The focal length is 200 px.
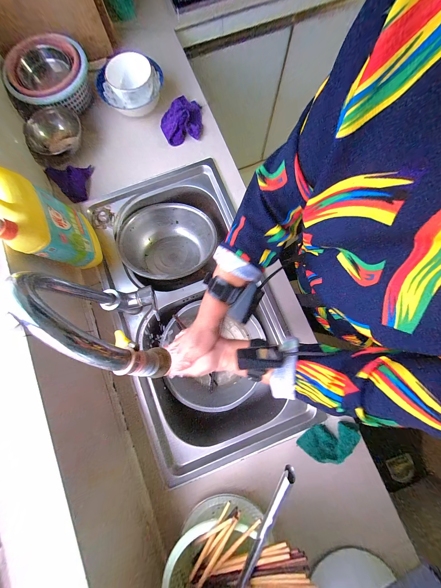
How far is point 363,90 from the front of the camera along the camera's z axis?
5.56 inches

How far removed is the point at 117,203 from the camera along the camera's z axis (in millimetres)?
550

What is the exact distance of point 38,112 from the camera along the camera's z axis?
51.8 cm

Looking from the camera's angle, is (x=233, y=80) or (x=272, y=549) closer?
(x=272, y=549)

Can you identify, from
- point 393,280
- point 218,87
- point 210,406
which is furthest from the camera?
point 218,87

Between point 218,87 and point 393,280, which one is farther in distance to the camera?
point 218,87

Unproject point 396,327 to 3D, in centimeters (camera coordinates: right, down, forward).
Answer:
(17.2, 3.3, 19.3)

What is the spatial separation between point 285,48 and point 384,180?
126.6 centimetres

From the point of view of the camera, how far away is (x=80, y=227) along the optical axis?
0.47 m

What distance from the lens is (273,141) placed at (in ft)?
4.10

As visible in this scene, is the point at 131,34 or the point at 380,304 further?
the point at 131,34

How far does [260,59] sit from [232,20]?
0.715 ft

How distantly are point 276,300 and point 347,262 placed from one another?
0.902 feet

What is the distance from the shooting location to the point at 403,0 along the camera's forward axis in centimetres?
11.3

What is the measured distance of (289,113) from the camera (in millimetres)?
1121

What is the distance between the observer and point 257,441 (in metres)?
0.46

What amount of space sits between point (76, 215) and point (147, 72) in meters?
0.50

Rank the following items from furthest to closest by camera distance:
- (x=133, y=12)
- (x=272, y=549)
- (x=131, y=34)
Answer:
(x=131, y=34), (x=133, y=12), (x=272, y=549)

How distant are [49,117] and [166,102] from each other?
0.32 m

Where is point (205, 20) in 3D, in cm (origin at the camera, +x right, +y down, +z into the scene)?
(-5.3, -98.9, 71.0)

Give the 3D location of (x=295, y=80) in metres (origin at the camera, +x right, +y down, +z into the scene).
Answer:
(0.382, -1.080, 0.998)

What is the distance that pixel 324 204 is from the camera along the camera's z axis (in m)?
0.23

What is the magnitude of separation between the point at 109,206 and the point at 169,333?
397mm
